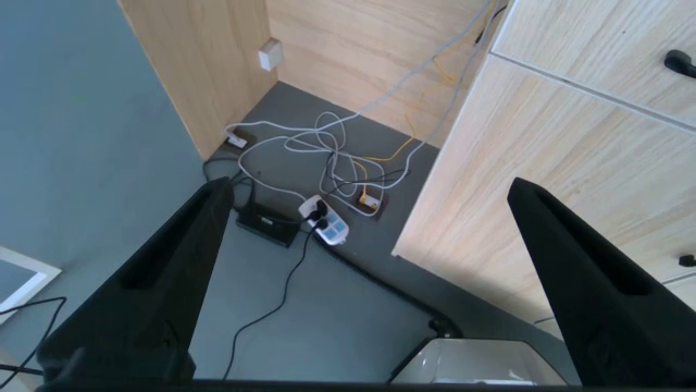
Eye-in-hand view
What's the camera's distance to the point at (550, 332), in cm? 100 cm from the camera.
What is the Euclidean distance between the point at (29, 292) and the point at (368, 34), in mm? It's about 1145 mm.
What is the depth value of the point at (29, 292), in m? I'd say 0.95 m.
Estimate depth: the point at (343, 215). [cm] Estimated at 113 cm.
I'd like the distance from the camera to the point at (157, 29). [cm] That's 84 cm.
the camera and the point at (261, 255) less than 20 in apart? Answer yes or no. No
